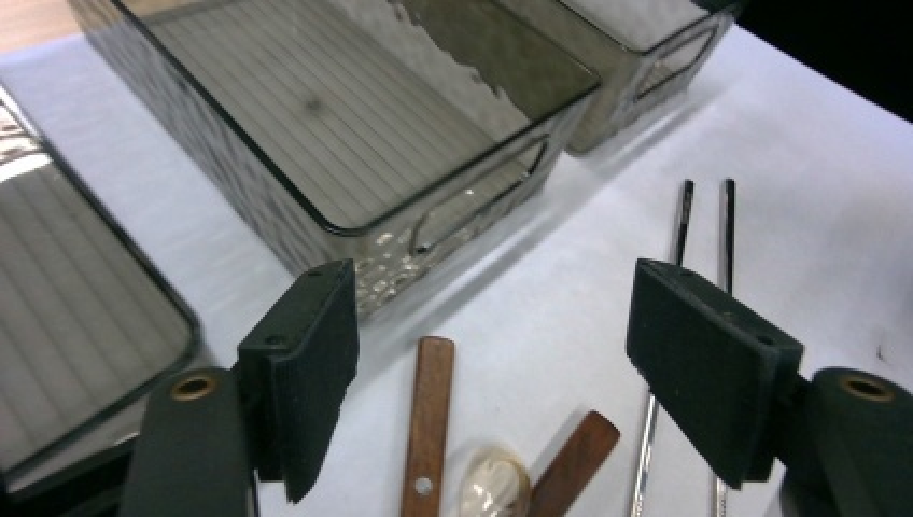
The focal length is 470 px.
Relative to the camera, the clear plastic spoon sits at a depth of 187 mm.
